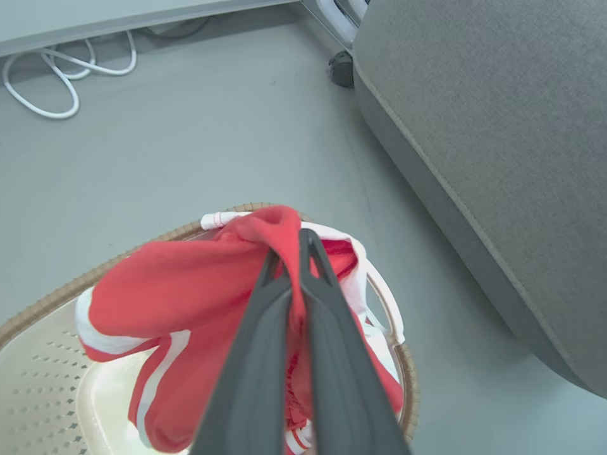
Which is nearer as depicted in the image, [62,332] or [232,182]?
[62,332]

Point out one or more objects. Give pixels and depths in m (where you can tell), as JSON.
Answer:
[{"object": "dark caster", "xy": [342, 68], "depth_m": 0.565}, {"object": "cream basket", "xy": [26, 391], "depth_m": 0.231}, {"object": "red clothing", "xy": [184, 284]}]

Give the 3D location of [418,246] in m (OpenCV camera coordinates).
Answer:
(0.178, 0.030, 0.477)

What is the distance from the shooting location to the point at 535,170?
277mm

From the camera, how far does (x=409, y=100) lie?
1.224ft

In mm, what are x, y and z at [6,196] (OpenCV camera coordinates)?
(-380, -40, 377)

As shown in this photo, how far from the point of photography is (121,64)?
493 millimetres

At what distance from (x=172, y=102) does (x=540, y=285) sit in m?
0.554

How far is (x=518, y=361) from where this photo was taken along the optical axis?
42.6 centimetres

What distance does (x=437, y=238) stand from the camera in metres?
0.490

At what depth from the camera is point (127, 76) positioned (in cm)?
48.8

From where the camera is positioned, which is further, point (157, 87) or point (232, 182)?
point (157, 87)

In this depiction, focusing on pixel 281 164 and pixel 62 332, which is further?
pixel 281 164

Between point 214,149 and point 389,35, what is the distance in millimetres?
289

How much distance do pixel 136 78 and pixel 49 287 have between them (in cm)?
34.5

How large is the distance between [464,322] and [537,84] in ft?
1.043

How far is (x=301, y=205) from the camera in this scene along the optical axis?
1.519 ft

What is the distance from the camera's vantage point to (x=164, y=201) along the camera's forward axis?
421mm
